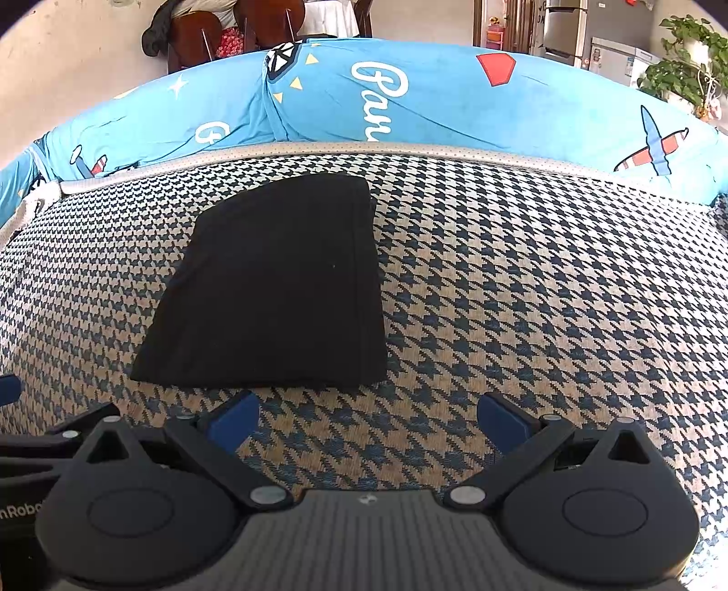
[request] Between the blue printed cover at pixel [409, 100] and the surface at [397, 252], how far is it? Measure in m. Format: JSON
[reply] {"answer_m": 0.278}
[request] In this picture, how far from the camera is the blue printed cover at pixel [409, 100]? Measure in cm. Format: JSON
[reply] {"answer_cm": 41.9}
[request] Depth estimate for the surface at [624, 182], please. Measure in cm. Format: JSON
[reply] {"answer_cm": 39.6}
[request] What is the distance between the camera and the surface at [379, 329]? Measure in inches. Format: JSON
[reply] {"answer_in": 9.2}
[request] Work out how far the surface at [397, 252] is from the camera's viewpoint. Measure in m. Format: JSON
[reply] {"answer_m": 0.312}
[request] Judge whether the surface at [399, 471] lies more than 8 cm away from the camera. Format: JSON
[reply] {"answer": true}
